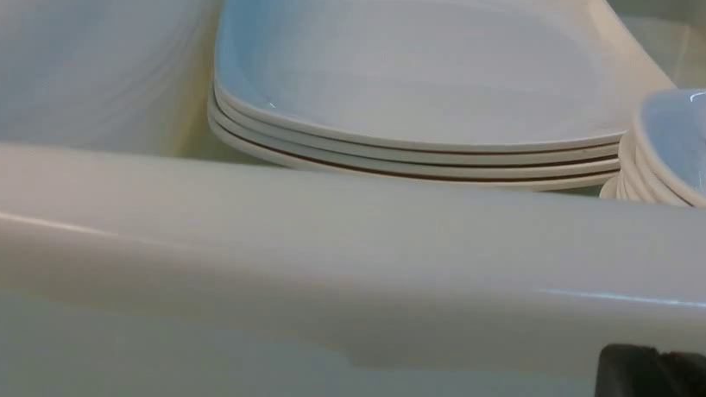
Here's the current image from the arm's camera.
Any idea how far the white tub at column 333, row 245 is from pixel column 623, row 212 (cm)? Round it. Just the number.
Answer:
5
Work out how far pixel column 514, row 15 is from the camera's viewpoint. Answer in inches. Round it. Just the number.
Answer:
19
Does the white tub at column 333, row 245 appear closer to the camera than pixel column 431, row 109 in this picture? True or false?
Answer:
True
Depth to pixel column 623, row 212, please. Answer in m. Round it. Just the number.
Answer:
0.14
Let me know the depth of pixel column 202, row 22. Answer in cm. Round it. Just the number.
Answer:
43
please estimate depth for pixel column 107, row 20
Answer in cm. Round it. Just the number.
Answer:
30
